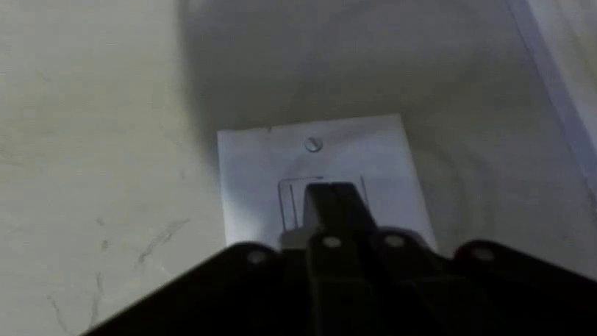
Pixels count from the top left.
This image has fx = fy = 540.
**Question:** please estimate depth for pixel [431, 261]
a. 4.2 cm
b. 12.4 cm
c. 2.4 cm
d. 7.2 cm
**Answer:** b

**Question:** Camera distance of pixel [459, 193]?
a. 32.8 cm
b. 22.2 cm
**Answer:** b

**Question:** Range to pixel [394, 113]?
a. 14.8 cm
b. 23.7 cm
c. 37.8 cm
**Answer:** b

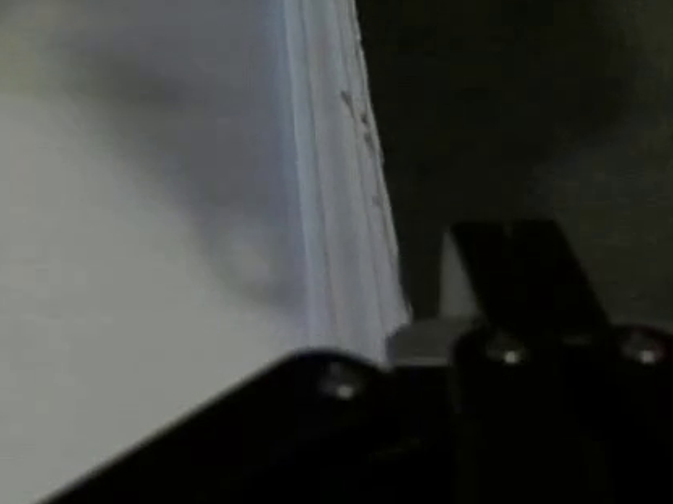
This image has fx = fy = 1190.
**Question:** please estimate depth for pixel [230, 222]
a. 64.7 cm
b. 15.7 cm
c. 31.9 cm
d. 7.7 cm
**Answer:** a

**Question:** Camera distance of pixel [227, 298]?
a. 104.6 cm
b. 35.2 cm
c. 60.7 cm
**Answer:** c

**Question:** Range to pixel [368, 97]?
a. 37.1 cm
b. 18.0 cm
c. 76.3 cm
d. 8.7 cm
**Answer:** c

